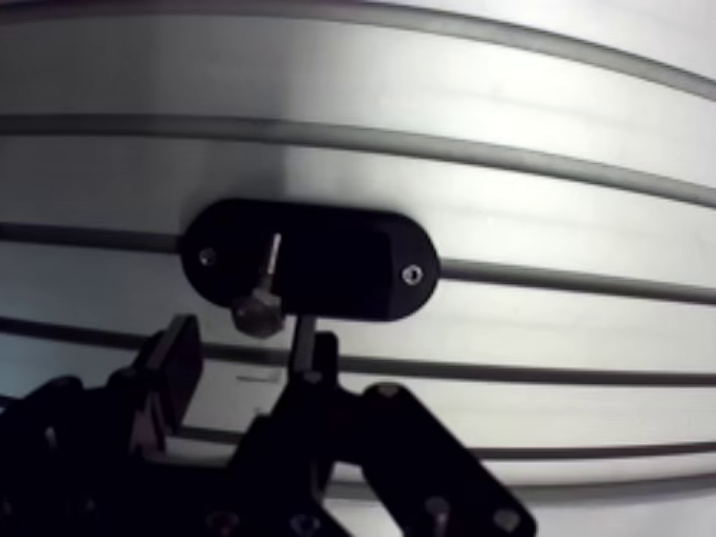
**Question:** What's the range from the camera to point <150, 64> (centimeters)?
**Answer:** 19.4 cm

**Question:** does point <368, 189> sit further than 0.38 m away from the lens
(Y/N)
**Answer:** N

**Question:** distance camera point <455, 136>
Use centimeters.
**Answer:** 20.9 cm

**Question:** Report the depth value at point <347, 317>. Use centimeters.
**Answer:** 22.2 cm

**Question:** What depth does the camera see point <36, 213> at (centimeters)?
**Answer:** 21.4 cm

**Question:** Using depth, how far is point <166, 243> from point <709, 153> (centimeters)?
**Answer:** 25.1 cm

